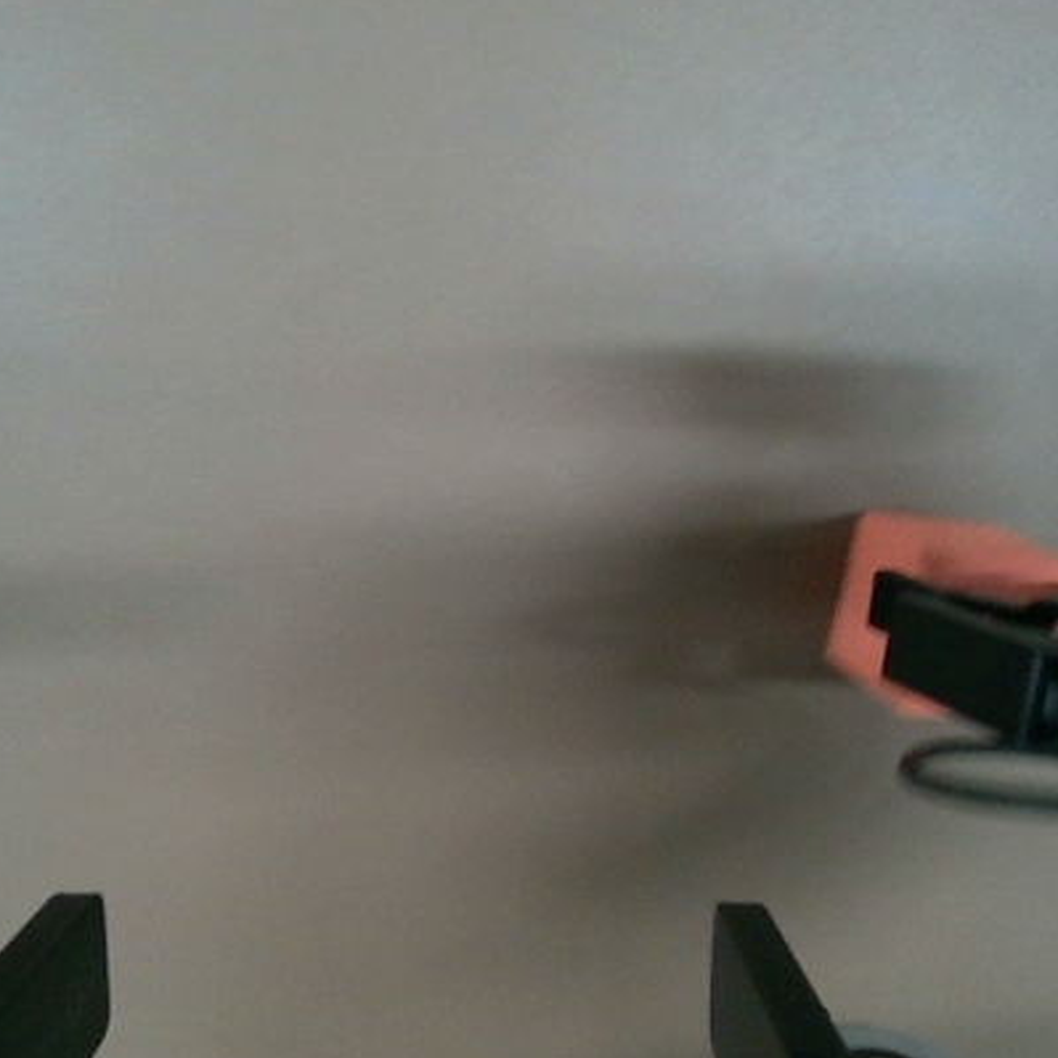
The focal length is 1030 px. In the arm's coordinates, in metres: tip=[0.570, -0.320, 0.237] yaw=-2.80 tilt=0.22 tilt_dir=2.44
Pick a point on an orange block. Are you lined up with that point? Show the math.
Orange block: at (905, 550)
Spot straight below the gripper: (378, 562)
Gap right in the image ≈ 0.201 m
Gap up in the image ≈ 0.003 m
Image right, in the arm's axes = (cos(yaw), sin(yaw)) = (cos(-2.80), sin(-2.80)) = (-0.942, -0.335)
Image up, in the arm's axes = (-sin(yaw), cos(yaw)) = (0.335, -0.942)
Move = gap right × image right + gap up × image up = 0.201 × (-0.942, -0.335) + 0.003 × (0.335, -0.942) = (-0.188, -0.070) m
New position = tip + move = (0.570, -0.320) + (-0.188, -0.070) = (0.382, -0.390) m
Distance to move = √((-0.188)² + (-0.070)²) = 0.201 m
Lined up (within 0.02 m)? 0.201 ≥ 0.02, so no
